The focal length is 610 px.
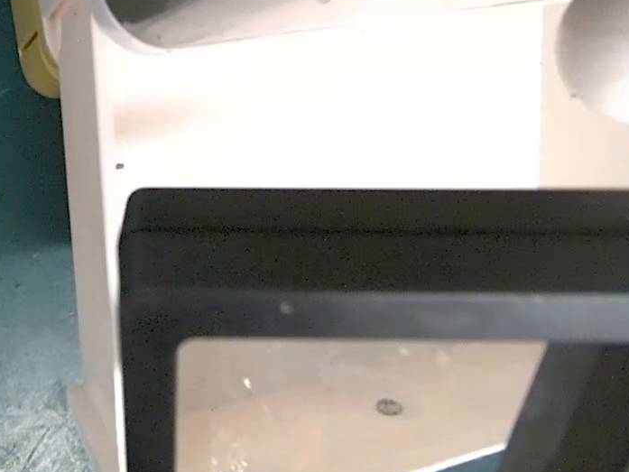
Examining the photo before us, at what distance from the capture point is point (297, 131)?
207 mm

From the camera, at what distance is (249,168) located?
0.20m

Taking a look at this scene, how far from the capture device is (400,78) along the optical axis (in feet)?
0.74

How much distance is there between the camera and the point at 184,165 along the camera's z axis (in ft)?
0.61

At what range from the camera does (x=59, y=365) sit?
0.25 meters

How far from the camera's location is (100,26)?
0.11 meters

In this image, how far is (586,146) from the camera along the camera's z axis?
257 millimetres

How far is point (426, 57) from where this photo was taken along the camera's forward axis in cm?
23.0

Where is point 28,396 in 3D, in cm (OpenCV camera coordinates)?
(-12.1, 6.5, 24.1)

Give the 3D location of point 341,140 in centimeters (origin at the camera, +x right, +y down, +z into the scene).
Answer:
(0.7, -3.1, 21.8)

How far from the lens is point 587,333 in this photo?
0.08 metres
